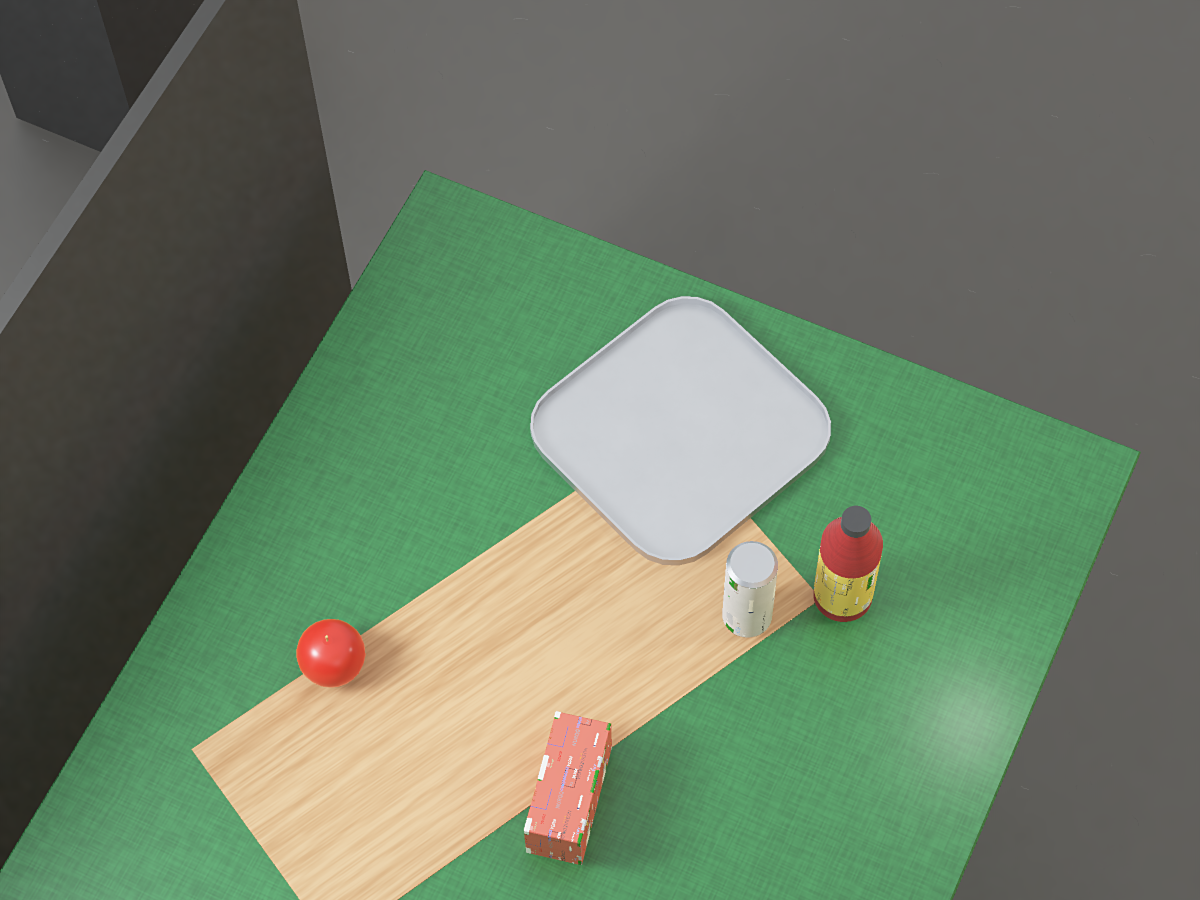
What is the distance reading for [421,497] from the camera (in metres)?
2.75

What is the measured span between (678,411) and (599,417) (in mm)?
88

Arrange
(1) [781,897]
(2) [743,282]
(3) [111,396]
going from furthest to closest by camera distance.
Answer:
(2) [743,282]
(3) [111,396]
(1) [781,897]

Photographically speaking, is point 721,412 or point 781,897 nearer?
point 781,897

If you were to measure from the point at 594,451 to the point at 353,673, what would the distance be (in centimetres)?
37.6

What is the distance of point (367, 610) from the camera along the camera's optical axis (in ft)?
8.82

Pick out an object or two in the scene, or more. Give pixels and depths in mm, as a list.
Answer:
- tray (680,430): 2780 mm
- bottle (848,565): 2557 mm

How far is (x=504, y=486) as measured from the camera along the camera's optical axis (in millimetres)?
2755

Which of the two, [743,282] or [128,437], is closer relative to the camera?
[128,437]

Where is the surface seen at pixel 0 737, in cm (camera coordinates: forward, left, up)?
(280.8, 67.1, -32.2)

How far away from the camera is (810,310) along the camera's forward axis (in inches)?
153.43

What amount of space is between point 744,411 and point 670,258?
46.59 inches

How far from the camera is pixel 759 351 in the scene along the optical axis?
2.83 metres

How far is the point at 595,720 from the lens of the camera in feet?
8.37

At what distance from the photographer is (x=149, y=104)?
2.55 metres

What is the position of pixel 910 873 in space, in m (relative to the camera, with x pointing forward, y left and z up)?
(2.544, -0.315, -0.430)

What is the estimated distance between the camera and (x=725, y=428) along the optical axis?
2.78m

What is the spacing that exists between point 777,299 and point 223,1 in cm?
147.7
